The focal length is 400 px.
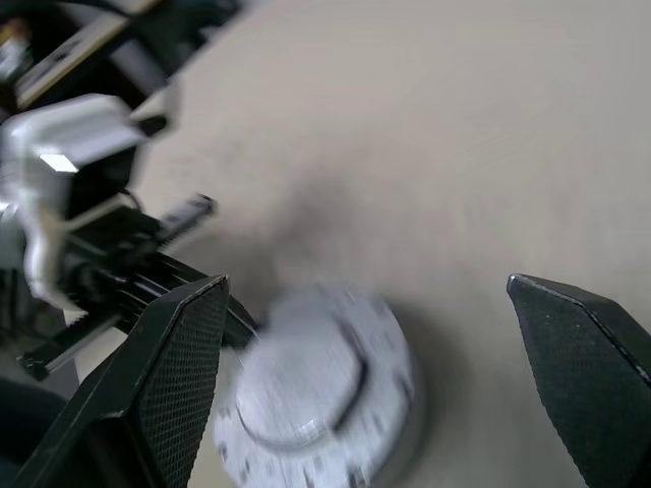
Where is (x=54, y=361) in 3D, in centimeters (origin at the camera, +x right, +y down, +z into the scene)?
(-11.6, 5.1, 17.4)

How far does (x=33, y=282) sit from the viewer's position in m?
0.18

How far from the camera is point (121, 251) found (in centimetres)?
18.2

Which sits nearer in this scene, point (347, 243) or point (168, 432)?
point (168, 432)

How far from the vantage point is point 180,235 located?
21.5cm

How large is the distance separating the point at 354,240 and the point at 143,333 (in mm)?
164

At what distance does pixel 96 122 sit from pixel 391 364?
0.15 metres

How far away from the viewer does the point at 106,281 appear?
0.18m

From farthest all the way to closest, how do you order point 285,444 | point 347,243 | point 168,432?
point 347,243 → point 285,444 → point 168,432

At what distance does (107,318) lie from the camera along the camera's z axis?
193mm

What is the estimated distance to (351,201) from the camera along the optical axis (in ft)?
0.79

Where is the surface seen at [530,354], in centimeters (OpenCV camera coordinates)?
(4.8, 2.5, 9.1)

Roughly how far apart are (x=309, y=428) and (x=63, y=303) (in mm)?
144

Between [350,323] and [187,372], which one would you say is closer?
[187,372]

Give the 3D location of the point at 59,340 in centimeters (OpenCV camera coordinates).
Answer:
(-11.8, 4.3, 18.0)

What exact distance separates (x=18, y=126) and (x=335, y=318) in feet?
0.47

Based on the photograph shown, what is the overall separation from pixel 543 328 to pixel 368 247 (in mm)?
136

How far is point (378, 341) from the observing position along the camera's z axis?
13.8cm

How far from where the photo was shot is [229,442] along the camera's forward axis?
0.14 m

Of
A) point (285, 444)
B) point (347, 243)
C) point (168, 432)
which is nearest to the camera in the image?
point (168, 432)

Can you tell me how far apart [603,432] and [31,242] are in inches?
8.48

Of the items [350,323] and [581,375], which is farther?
[350,323]

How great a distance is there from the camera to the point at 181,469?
0.07 metres
